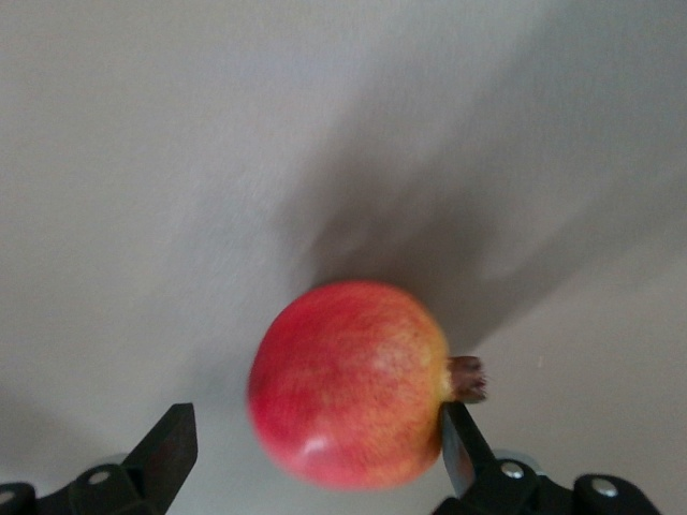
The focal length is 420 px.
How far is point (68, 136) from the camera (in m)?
0.172
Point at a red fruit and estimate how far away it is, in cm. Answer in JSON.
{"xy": [354, 374], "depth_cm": 13.1}
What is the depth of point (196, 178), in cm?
17.1
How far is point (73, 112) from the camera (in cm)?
16.7
